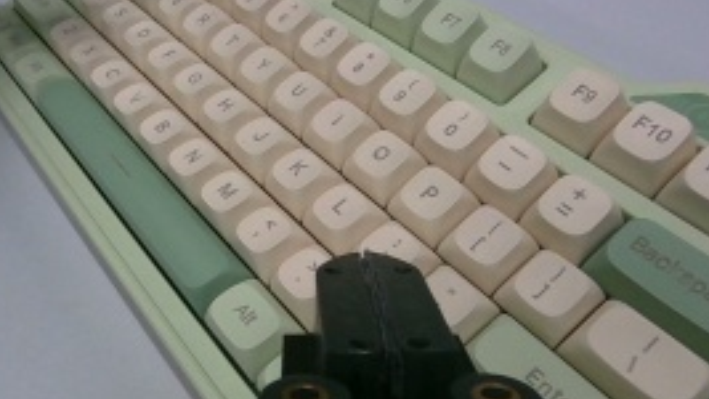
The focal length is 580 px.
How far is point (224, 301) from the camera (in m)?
0.147
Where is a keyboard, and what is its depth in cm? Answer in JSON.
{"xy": [277, 110], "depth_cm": 18.0}
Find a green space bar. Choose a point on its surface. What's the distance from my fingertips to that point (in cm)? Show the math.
Where the fingertips would meet: at (358, 296), depth ≈ 11.2 cm
Green space bar: at (203, 267), depth ≈ 15.4 cm
Forward = object depth - fingertip depth = 15.4 - 11.2 = 4.2 cm
Right of the fingertips ≈ -3.8 cm
Down from the fingertips ≈ -0.5 cm
Straight-line distance = sqrt(forward^2 + right^2 + down^2) = sqrt(4.2^2 + (-3.8)^2 + (-0.5)^2) = 5.7 cm
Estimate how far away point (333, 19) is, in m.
0.186
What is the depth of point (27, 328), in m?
0.189
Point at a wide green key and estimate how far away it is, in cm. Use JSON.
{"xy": [646, 267], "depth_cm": 12.5}
